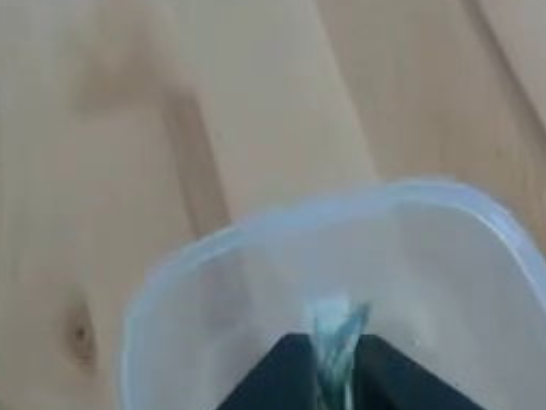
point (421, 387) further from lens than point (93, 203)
No.
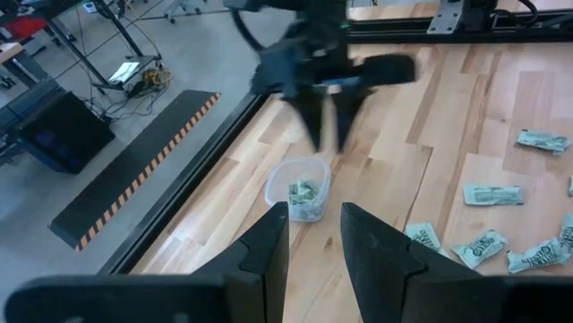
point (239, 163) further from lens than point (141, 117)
No.
